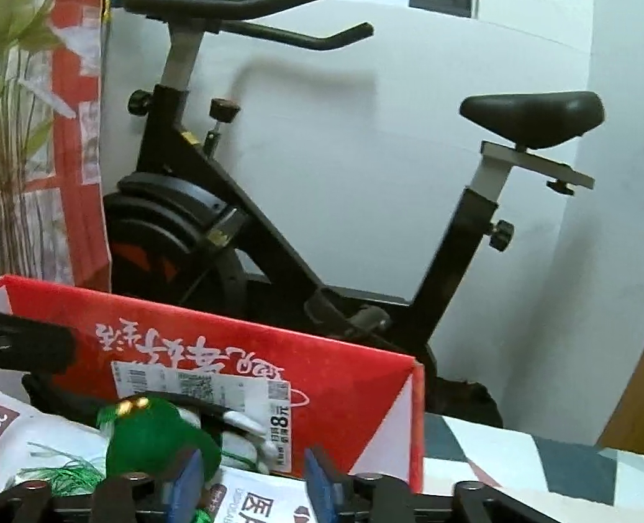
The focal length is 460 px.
> How much distance separates the camera from the spot at (374, 211) (millimetres)?
1069 millimetres.
> How much distance separates the camera from the spot at (61, 59) (millimetres)?
596 millimetres.
> How much distance separates the camera from the spot at (90, 473) (millimetres)?
206 millimetres.
